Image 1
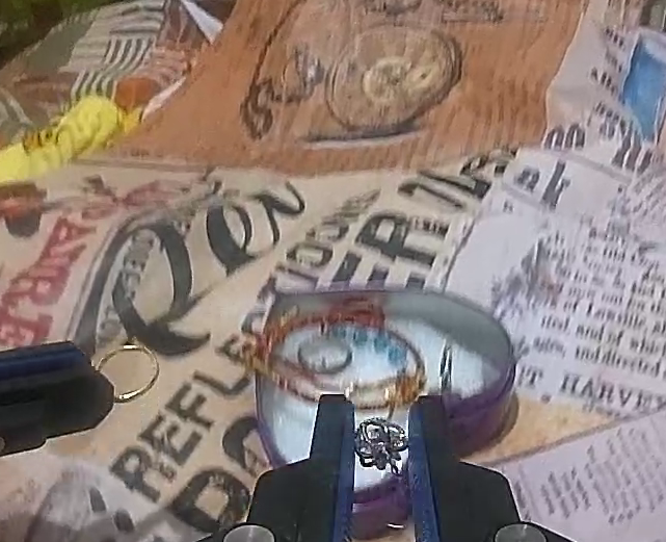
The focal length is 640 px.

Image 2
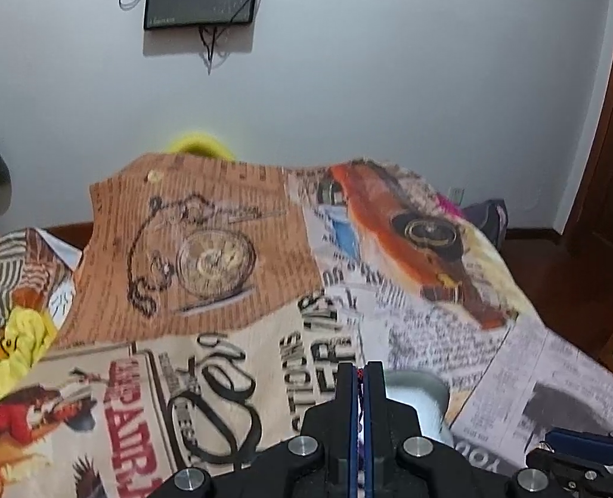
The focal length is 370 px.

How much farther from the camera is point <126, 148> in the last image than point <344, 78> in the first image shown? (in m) 0.720 meters.
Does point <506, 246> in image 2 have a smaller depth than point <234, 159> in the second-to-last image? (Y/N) N.
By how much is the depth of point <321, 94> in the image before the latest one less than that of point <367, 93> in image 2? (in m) 0.815 meters.
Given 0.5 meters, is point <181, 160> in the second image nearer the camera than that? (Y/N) N.
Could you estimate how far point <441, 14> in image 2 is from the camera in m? 1.252 meters.
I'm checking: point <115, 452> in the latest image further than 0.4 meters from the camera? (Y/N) N.
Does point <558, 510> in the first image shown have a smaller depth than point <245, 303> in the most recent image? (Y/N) Y.
